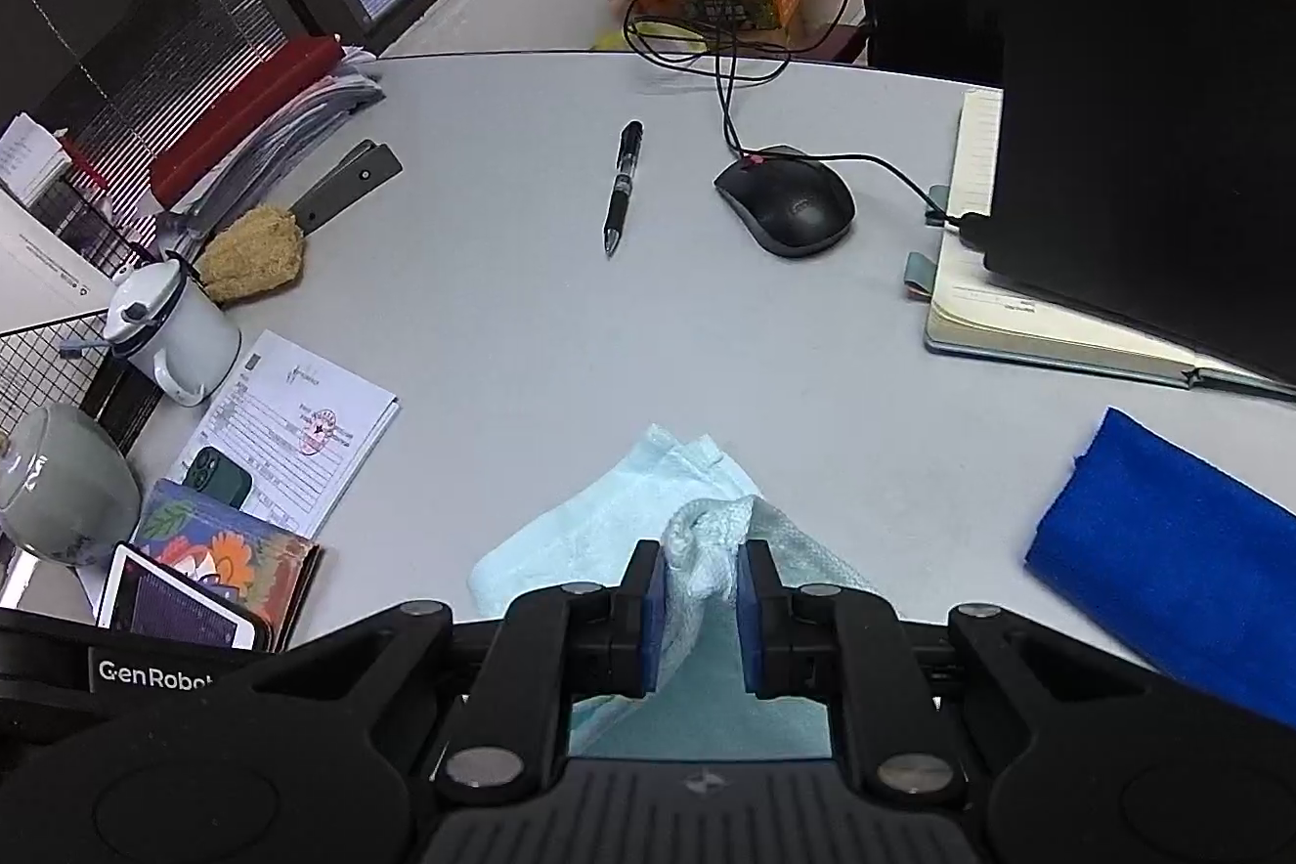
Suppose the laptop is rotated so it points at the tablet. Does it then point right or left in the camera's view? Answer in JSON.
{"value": "left"}
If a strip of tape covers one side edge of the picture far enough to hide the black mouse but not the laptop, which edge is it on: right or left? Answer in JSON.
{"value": "left"}
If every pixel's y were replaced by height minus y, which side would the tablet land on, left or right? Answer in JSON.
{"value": "left"}
